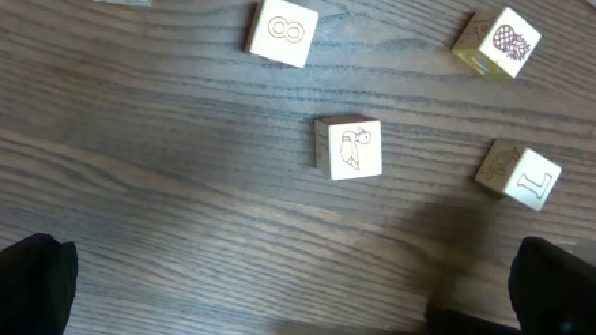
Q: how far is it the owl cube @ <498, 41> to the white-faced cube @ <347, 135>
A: 10.3 centimetres.
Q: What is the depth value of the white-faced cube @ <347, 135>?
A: 23.8 centimetres.
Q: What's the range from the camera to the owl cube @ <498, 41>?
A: 25.0 centimetres.
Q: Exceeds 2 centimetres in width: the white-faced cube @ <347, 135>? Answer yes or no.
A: Yes.
